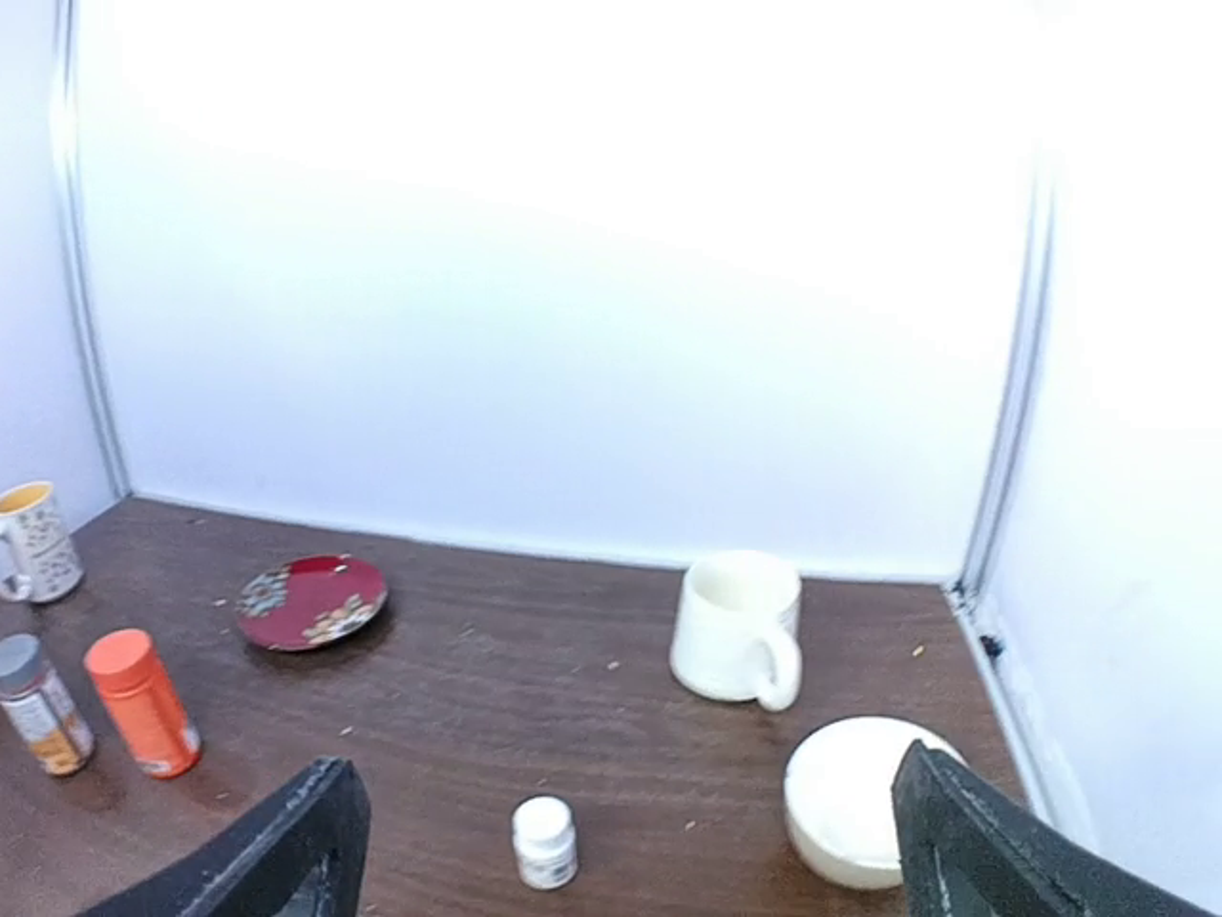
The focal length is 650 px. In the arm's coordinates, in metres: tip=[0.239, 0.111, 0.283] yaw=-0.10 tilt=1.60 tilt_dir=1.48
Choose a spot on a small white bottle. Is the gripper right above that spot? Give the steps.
Small white bottle: at (545, 835)
Where the gripper would land: below the image
Gap right in the image ≈ -0.045 m
Gap up in the image ≈ 0.144 m
Image right, in the arm's axes = (cos(yaw), sin(yaw)) = (cos(-0.10), sin(-0.10)) = (0.995, -0.100)
Image up, in the arm's axes = (-sin(yaw), cos(yaw)) = (0.100, 0.995)
Move = gap right × image right + gap up × image up = -0.045 × (0.995, -0.100) + 0.144 × (0.100, 0.995) = (-0.030, 0.148) m
New position = tip + move = (0.239, 0.111) + (-0.030, 0.148) = (0.209, 0.259) m
Length of the move = √((-0.030)² + 0.148²) = 0.151 m
Lined up (within 0.02 m)? 0.151 ≥ 0.02, so no
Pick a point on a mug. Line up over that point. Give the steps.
Mug: at (736, 650)
Where the gripper would land: below the image
Gap right in the image ≈ 0.081 m
Gap up in the image ≈ 0.312 m
Image right, in the arm's axes = (cos(yaw), sin(yaw)) = (cos(-0.10), sin(-0.10)) = (0.995, -0.100)
Image up, in the arm's axes = (-sin(yaw), cos(yaw)) = (0.100, 0.995)
Move = gap right × image right + gap up × image up = 0.081 × (0.995, -0.100) + 0.312 × (0.100, 0.995) = (0.112, 0.302) m
New position = tip + move = (0.239, 0.111) + (0.112, 0.302) = (0.351, 0.413) m
Length of the move = √(0.112² + 0.302²) = 0.322 m
Already lined up (within 0.02 m)? 0.322 ≥ 0.02, so no
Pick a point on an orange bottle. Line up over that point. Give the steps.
Orange bottle: at (125, 667)
Where the gripper would land: below the image
Gap right in the image ≈ -0.334 m
Gap up in the image ≈ 0.184 m
Image right, in the arm's axes = (cos(yaw), sin(yaw)) = (cos(-0.10), sin(-0.10)) = (0.995, -0.100)
Image up, in the arm's axes = (-sin(yaw), cos(yaw)) = (0.100, 0.995)
Move = gap right × image right + gap up × image up = -0.334 × (0.995, -0.100) + 0.184 × (0.100, 0.995) = (-0.314, 0.216) m
New position = tip + move = (0.239, 0.111) + (-0.314, 0.216) = (-0.075, 0.327) m
Length of the move = √((-0.314)² + 0.216²) = 0.381 m
Already lined up (within 0.02 m)? 0.381 ≥ 0.02, so no
